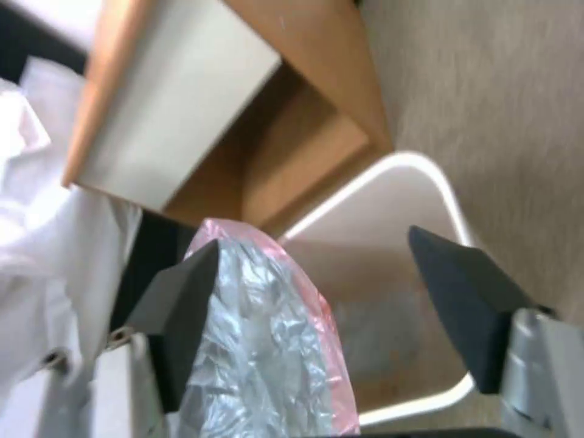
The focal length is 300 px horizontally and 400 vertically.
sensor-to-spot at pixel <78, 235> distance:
52.4 cm
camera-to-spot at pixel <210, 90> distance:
39.5 cm
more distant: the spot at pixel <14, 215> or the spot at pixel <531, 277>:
the spot at pixel <14, 215>
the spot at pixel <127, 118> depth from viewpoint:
40.8 cm
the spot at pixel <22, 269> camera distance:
39.0 cm
